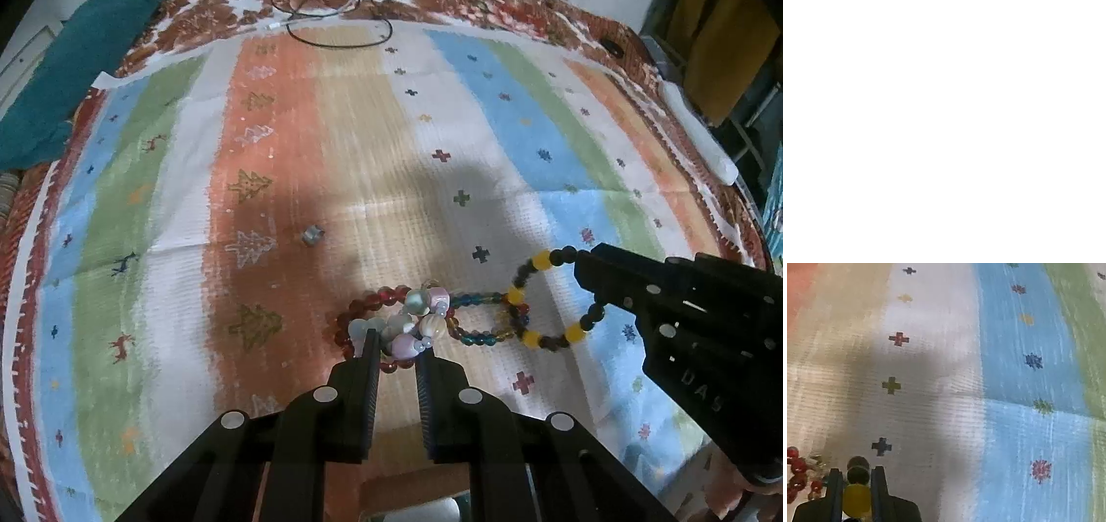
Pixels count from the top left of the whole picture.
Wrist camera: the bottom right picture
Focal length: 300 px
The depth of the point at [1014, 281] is 14.9 in.
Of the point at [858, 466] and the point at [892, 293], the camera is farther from the point at [892, 293].
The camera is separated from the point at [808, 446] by 8.8 in.
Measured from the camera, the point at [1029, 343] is 12.7 in away.
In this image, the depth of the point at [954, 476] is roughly 9.2 in.
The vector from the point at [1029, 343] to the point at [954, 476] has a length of 6.8 in.
